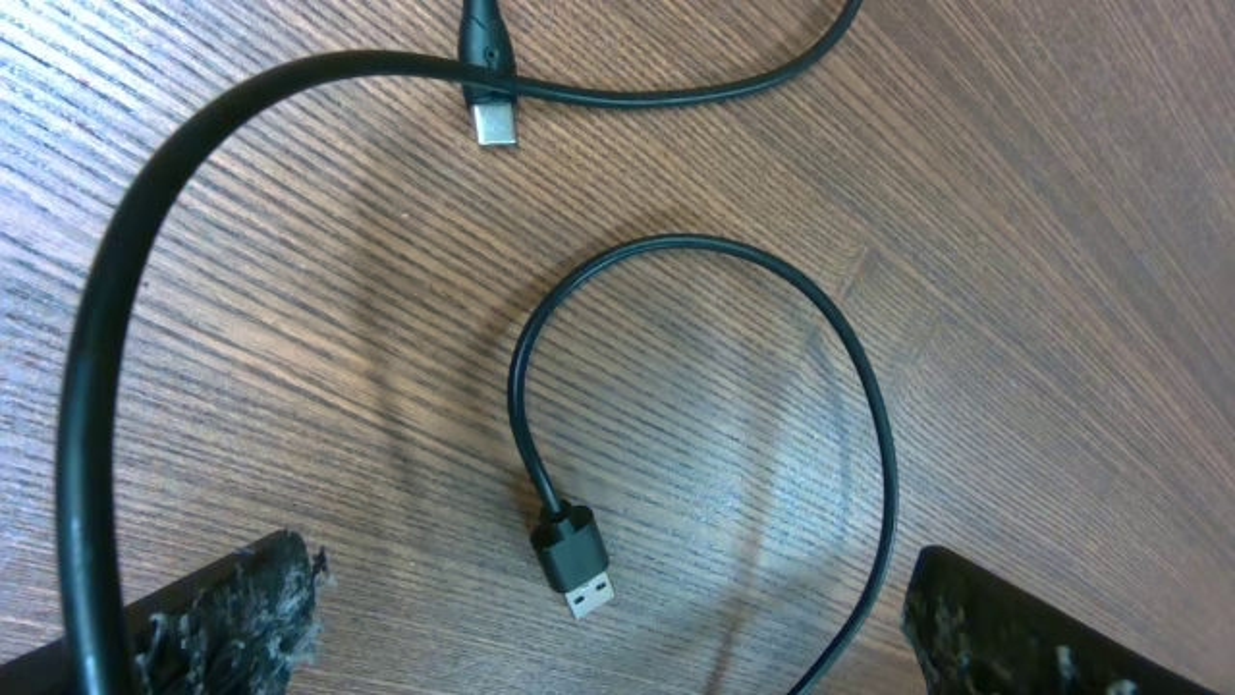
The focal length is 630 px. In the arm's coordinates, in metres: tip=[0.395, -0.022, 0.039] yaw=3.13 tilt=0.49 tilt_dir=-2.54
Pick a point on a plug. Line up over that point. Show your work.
Plug: at (568, 543)
Where the gripper would land: (527, 465)
Offset right in the image ~ 0.008 m
Offset up in the image ~ -0.019 m
Image right, in the arm's axes = (cos(yaw), sin(yaw)) = (cos(3.13), sin(3.13)) = (-1.000, 0.012)
Image up, in the arm's axes = (-sin(yaw), cos(yaw)) = (-0.012, -1.000)
Move = offset right * image right + offset up * image up = 0.008 * (-1.000, 0.012) + (-0.019) * (-0.012, -1.000) = (-0.008, 0.019) m
New position = tip + move = (0.395, -0.022) + (-0.008, 0.019) = (0.387, -0.003) m
Length of the move = sqrt((-0.008)**2 + 0.019**2) = 0.021 m
Lined up before moving (within 0.02 m)? 0.021 >= 0.02, so no
